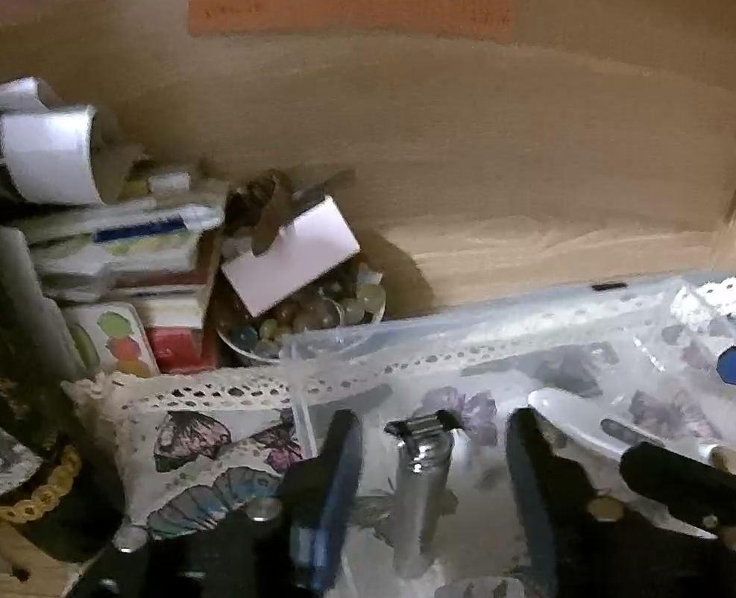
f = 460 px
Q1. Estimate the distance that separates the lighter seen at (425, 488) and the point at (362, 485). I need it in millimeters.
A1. Best guess: 103 millimeters.

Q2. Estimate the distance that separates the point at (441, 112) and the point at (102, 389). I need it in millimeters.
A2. Best guess: 266 millimeters.

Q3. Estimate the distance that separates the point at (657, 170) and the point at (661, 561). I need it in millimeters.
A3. Best guess: 399 millimeters.

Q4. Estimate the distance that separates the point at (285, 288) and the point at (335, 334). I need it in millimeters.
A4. Best guess: 54 millimeters.

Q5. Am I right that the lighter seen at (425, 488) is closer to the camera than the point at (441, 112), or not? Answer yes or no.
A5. yes

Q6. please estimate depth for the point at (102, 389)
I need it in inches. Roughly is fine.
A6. Estimated at 8 inches.

